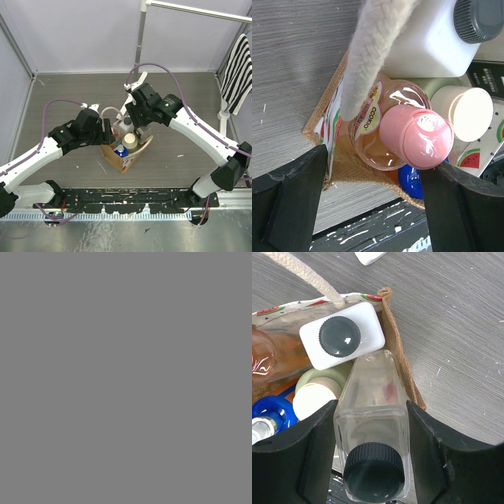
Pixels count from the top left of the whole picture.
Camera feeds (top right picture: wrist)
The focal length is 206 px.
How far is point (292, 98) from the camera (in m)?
0.259
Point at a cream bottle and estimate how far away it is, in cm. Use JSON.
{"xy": [467, 112], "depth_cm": 17.1}
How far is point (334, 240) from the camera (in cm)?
32.6
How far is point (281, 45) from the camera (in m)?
0.242
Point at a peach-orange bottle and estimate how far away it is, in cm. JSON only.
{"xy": [374, 120], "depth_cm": 13.0}
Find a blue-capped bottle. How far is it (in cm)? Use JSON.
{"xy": [409, 181], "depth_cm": 18.7}
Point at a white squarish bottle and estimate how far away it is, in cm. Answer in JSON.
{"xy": [427, 41], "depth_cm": 13.6}
